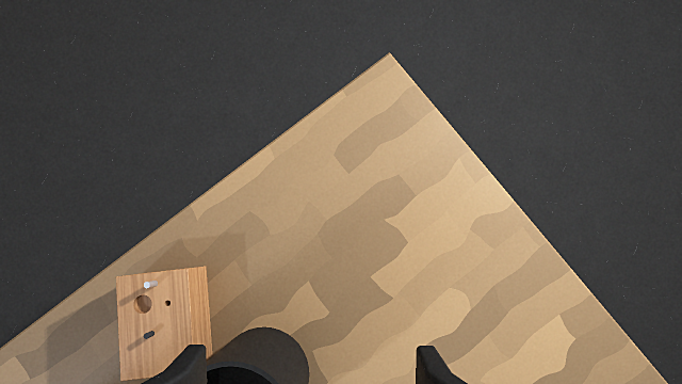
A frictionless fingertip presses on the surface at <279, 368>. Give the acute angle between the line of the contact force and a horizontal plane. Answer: 0 deg.
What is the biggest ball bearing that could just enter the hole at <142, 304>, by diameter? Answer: 1.4 cm.
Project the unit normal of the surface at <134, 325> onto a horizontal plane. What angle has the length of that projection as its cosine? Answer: 90 deg.
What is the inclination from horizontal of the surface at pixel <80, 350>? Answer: 0 deg.
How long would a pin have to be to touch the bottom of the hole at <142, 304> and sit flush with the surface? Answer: 0.7 cm.
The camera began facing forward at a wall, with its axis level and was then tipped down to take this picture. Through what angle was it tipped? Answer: 83 deg.
